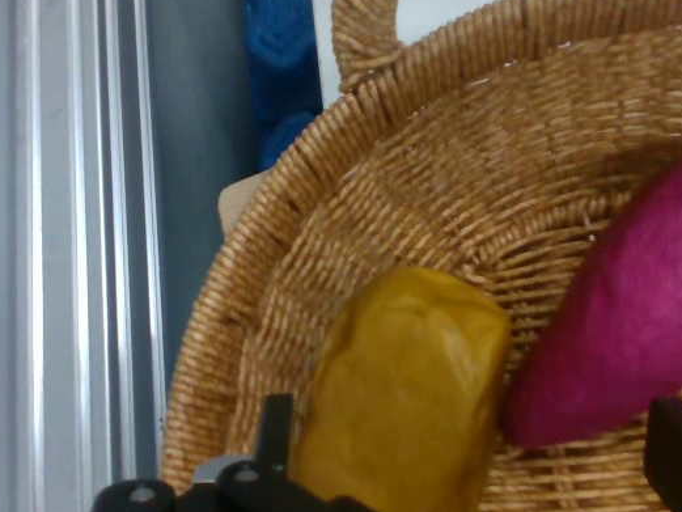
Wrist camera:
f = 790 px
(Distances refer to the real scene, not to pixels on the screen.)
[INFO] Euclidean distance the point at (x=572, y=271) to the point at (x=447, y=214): 47 mm
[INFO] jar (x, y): Jar not visible
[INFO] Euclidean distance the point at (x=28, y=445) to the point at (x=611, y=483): 274 mm
